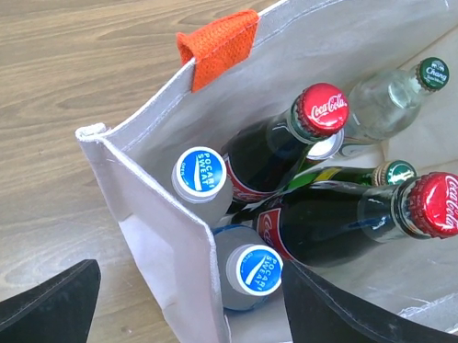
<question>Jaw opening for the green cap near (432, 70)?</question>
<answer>~2.7 cm</answer>
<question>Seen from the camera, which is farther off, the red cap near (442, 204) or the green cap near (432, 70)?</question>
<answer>the green cap</answer>
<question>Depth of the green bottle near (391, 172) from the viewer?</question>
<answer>~25.3 cm</answer>
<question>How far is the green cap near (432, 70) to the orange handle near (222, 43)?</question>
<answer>~21.9 cm</answer>
